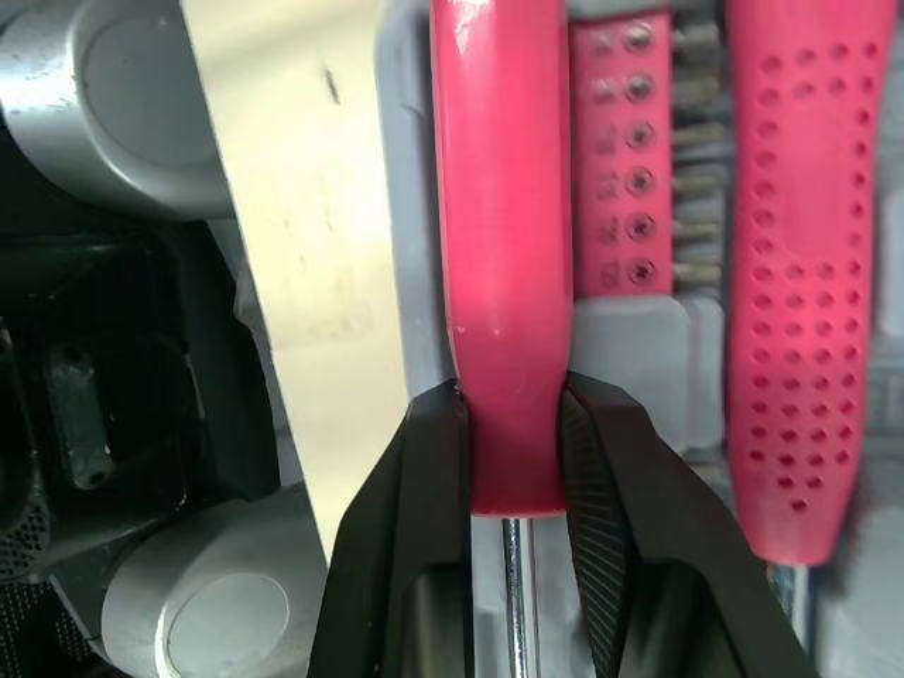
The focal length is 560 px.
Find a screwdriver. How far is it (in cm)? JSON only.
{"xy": [503, 240], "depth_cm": 8.0}
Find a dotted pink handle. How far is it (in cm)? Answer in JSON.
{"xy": [797, 284], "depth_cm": 9.4}
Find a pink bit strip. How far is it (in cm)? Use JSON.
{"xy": [620, 154], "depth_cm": 9.7}
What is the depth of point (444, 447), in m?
0.072
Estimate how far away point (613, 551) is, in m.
0.063
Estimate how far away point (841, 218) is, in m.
0.091
